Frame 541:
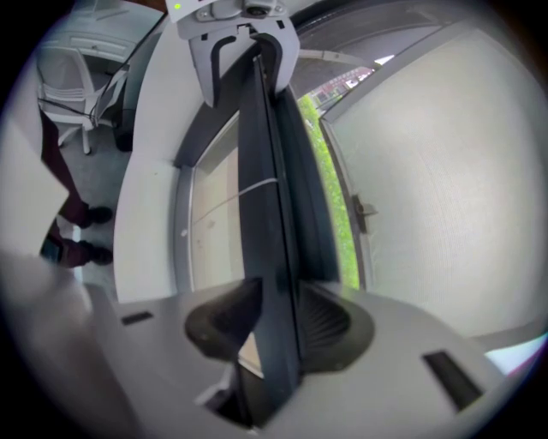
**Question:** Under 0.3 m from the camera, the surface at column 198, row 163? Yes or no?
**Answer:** no

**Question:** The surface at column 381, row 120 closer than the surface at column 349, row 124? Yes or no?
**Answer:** yes

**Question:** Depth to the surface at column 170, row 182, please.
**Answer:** around 0.592 m

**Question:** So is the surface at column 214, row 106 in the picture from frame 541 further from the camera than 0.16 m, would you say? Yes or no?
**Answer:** yes

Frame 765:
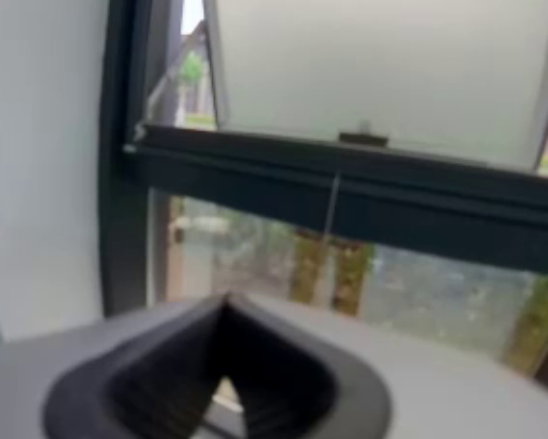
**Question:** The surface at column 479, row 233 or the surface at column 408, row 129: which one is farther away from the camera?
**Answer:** the surface at column 408, row 129

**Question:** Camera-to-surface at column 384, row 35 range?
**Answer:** around 0.532 m

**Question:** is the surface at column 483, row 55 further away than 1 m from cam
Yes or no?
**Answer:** no

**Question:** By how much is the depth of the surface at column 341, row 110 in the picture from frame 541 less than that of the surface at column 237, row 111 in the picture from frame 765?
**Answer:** 0.396 m

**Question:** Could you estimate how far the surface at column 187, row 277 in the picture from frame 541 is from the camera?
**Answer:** around 0.533 m

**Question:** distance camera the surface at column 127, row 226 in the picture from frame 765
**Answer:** around 0.612 m

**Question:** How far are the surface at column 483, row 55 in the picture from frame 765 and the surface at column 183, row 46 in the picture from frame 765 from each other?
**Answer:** around 0.669 m

